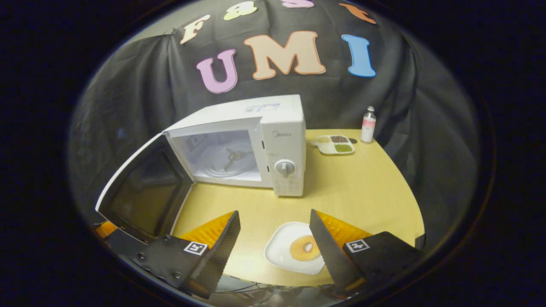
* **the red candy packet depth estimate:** not found
* **pixel of the small bottle:** [368, 124]
* **point [255, 212] camera range:** 33cm
* **camera range to point [299, 206]:** 33cm
* **white microwave position in the image:** [282, 140]
